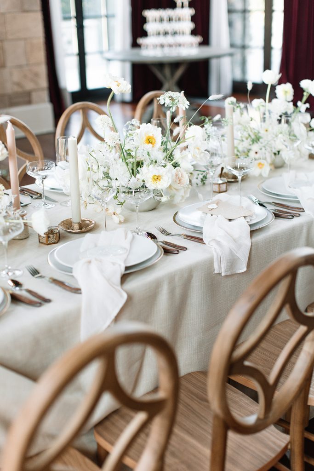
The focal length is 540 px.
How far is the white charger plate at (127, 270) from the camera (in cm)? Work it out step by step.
Edges: (47, 259), (163, 254)
True span ~ 28.7 cm
Apparent span = sqrt((163 - 47)**2 + (259 - 254)**2) = 116 px
Distance = focal length * true span / apparent span = 540 * 28.7 / 116 = 133.6 cm
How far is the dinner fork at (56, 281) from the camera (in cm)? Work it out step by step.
Edges: (26, 268), (80, 293)
True span ~ 14.1 cm
Apparent span = sqrt((80 - 26)**2 + (293 - 268)**2) = 60 px
Distance = focal length * true span / apparent span = 540 * 14.1 / 60 = 126.9 cm
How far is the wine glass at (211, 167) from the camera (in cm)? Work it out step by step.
Edges: (221, 142), (210, 198)
True span ~ 18.6 cm
Apparent span = sqrt((221 - 210)**2 + (198 - 142)**2) = 57 px
Distance = focal length * true span / apparent span = 540 * 18.6 / 57 = 176.2 cm
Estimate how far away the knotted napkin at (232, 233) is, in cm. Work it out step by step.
Edges: (225, 193), (225, 275)
True span ~ 21.9 cm
Apparent span = 275 - 193 = 82 px
Distance = focal length * true span / apparent span = 540 * 21.9 / 82 = 144.2 cm
